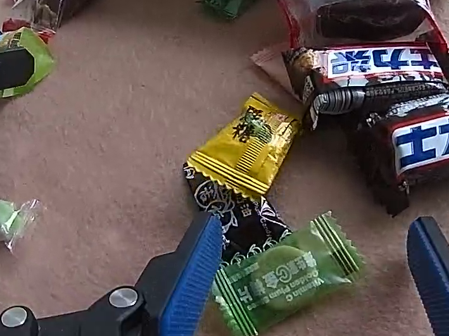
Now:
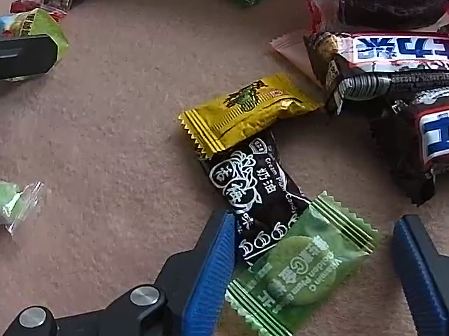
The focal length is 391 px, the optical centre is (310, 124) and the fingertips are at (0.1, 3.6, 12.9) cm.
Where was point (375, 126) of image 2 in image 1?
[352, 139]
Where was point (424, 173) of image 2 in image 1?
[398, 185]
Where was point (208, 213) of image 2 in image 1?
[190, 222]
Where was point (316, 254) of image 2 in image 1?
[302, 268]
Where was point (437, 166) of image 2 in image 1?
[411, 178]
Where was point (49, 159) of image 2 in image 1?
[45, 176]
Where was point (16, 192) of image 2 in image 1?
[13, 210]
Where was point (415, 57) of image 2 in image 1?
[390, 69]
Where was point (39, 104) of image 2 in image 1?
[33, 122]
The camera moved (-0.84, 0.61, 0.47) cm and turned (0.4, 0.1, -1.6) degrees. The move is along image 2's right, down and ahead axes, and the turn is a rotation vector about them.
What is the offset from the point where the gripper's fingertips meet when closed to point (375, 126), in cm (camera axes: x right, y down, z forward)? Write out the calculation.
Match in image 1: (352, 139)
Lens distortion: small
With the camera's turn undone = (352, 139) rotated by (-0.4, -0.1, 1.6) degrees = (351, 143)
Disparity in x = 351 - 375 = -24 px
Pixels from centre = 351 - 310 = 41 px
Depth = (focal length · move right - pixels from centre · move ahead) / disparity = (391 · (-0.84) - 41 · 0.47) / (-24) = (-328.44 - 19.27) / (-24) = -347.71 / (-24) = 14.5 cm
Right of the camera = (x - centre x) · depth / focal length = (375 - 310) · 14.5 / 391 = 2.4 cm
Down from the camera = (y - centre y) · depth / focal length = (126 - 124) · 14.5 / 391 = 0.1 cm
Offset = (right, down, depth) - fingertips = (2.4, 0.1, 14.5) - (0.1, 3.6, 12.9) = (2.3, -3.5, 1.6) cm
If I closed now, would that point be between the fingertips? no
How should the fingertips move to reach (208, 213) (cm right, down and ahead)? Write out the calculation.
Match in image 1: (190, 222)
Lens distortion: too large to triangulate
Estimated depth ≈ 12.8 cm
Right of the camera ≈ -3.5 cm
Down from the camera ≈ 3.0 cm
Offset = (right, down, depth) - fingertips = (-3.5, 3.0, 12.8) - (0.1, 3.6, 12.9) = (-3.6, -0.6, -0.1) cm
If I closed now, would that point be between the fingertips? maybe
